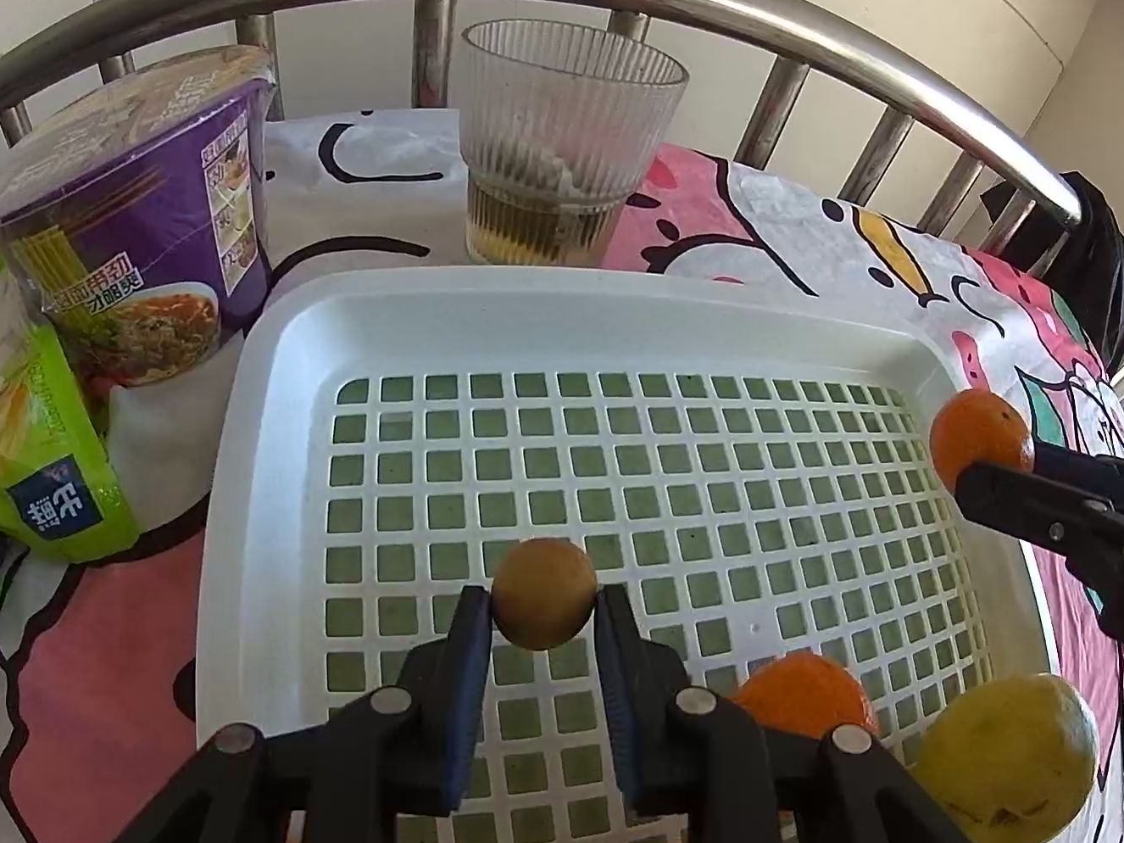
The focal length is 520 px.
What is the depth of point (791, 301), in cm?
19.6
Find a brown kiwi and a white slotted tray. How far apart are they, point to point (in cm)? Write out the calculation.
Brown kiwi: pixel (543, 594), depth ≈ 11.5 cm
White slotted tray: pixel (564, 314), depth ≈ 18.0 cm
Difference in the image plane ≈ 8.3 cm
Depth difference = 18.0 - 11.5 = 6.5 cm
Total distance = √(difference in the image plane² + depth difference²) = √(8.3² + 6.5²) = 10.5 cm
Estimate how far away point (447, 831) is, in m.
0.113
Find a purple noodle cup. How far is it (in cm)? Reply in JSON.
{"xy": [136, 222], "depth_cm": 11.1}
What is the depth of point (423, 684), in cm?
8.0
